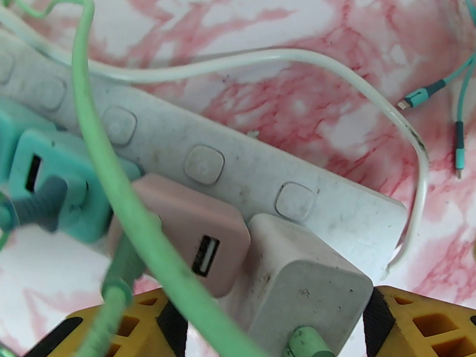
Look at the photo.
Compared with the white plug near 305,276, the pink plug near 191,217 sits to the left in the photo.
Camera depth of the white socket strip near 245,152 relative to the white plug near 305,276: farther.
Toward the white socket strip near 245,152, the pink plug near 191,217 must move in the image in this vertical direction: up.
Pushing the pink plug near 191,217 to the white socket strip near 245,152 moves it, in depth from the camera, farther
